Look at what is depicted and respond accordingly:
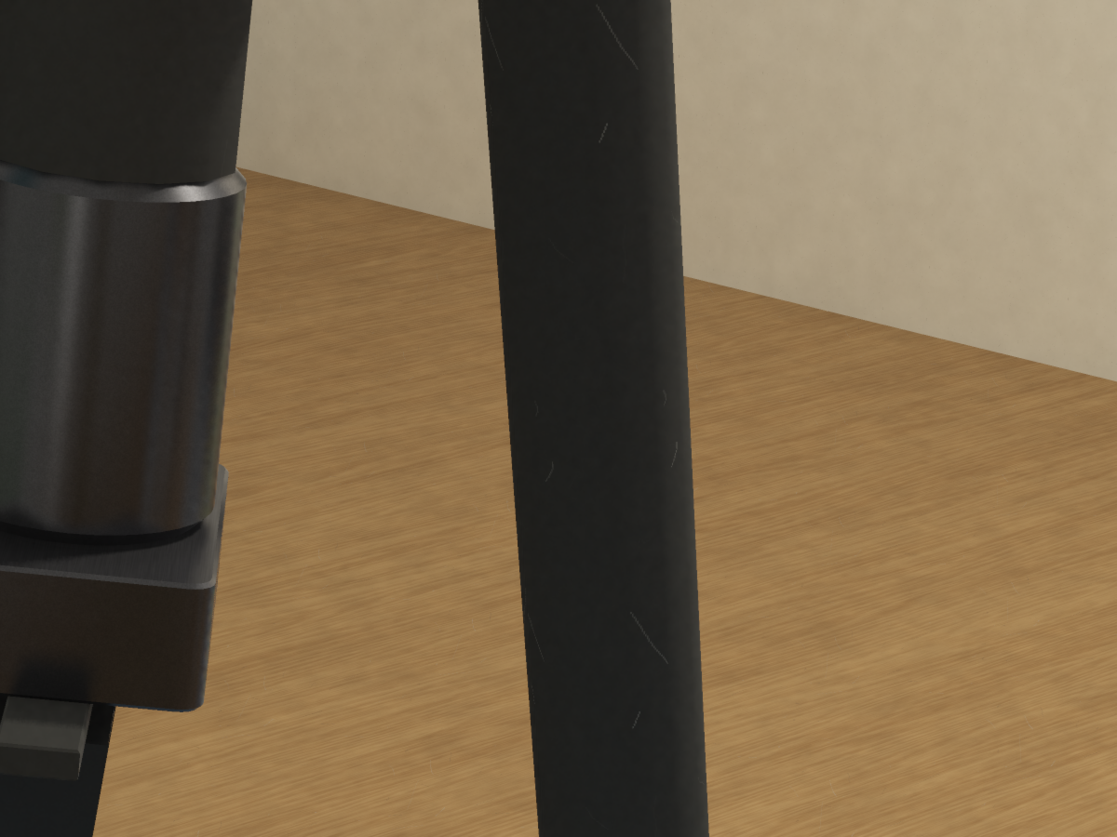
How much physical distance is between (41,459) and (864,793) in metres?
2.772

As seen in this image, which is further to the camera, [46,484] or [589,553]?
[589,553]

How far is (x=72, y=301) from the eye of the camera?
67.7 centimetres

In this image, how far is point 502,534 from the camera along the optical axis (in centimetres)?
406.5

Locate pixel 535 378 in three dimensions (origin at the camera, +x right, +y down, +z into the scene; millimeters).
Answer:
(-6, -11, 979)

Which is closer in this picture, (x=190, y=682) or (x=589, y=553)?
(x=190, y=682)

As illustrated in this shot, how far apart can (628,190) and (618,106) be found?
24mm

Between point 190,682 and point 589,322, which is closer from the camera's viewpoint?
point 190,682

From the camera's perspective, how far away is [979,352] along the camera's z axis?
15.623 feet

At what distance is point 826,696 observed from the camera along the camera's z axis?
363.6cm

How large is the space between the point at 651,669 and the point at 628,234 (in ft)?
0.435

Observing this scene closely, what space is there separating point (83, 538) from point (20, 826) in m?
0.055

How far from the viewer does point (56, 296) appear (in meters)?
0.677

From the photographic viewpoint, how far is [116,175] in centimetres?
67.3

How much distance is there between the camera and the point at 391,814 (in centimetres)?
334.4

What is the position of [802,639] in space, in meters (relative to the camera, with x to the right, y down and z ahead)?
(0.249, 0.225, 3.781)

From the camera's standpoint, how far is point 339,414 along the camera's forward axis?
175.60 inches

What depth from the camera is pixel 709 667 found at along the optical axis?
12.146 ft

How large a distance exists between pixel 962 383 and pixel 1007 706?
1.065 m

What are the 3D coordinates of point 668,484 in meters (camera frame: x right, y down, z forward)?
(0.030, 0.018, 0.998)

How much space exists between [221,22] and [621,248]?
0.294 m
